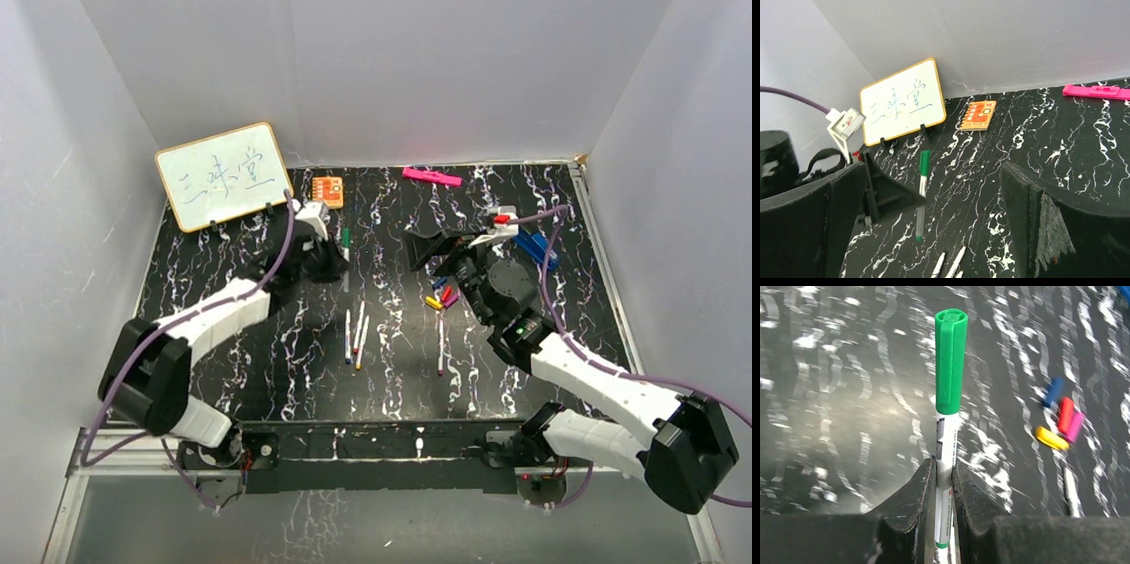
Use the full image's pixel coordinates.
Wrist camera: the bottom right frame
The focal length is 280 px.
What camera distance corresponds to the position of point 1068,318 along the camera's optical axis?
0.370 metres

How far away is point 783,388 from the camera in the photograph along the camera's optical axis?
0.733ft

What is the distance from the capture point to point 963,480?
0.366ft

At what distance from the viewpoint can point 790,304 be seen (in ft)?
0.758

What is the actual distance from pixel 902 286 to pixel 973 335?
88 millimetres

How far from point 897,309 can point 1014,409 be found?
0.539 ft

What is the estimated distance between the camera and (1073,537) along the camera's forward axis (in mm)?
32

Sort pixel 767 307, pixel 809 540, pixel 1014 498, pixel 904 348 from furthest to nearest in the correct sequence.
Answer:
pixel 1014 498, pixel 904 348, pixel 767 307, pixel 809 540

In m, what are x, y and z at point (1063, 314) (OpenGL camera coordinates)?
(0.157, 0.146, -0.367)

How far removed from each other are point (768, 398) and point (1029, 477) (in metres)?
0.269

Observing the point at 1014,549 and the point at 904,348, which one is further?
the point at 904,348

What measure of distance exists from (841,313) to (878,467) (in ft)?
0.460

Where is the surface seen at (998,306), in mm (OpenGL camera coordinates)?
(62, 136, -322)

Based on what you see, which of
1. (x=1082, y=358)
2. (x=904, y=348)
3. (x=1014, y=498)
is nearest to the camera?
(x=904, y=348)

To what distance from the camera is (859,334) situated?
9.95 inches

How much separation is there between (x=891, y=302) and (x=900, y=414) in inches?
4.24

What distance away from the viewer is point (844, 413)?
0.792ft

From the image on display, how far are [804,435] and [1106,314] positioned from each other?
1.403 ft

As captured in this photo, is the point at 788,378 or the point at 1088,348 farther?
the point at 1088,348

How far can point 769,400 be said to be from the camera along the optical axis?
0.219 metres

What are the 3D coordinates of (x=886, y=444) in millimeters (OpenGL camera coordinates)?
(-53, -17, -255)

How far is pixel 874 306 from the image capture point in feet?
0.856

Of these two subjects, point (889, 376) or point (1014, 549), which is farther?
point (889, 376)
